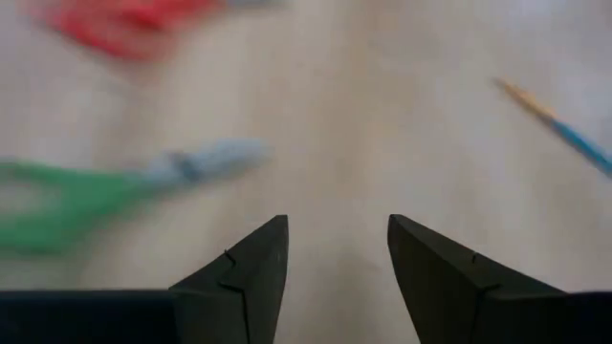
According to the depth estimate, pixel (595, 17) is nine inches from the camera.
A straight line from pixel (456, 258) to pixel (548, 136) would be six inches long.
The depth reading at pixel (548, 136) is seven inches.
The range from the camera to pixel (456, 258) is three inches.
